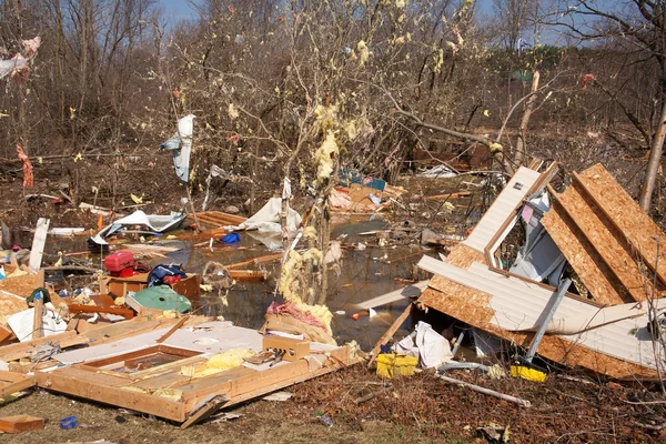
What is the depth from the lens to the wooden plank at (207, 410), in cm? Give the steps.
Edge pixels: (181, 428), (224, 396)
Physical size across the line of sight ≈ 40.3 cm
Size in pixels = sqrt((224 - 181)^2 + (428 - 396)^2) = 54 px
Focal length ≈ 690 px
Depth = focal length * physical size / size in pixels = 690 * 40.3 / 54 = 514.9 cm
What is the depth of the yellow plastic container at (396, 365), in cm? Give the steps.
Edge pixels: (376, 365), (417, 365)
Physical size across the line of sight ≈ 38.7 cm
Size in pixels = 417 - 376 = 41 px
Depth = focal length * physical size / size in pixels = 690 * 38.7 / 41 = 651.3 cm
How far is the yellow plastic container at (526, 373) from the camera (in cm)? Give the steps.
Edge pixels: (509, 370), (547, 378)
Physical size across the line of sight ≈ 35.1 cm
Size in pixels = sqrt((547 - 509)^2 + (378 - 370)^2) = 39 px
Depth = focal length * physical size / size in pixels = 690 * 35.1 / 39 = 621.0 cm
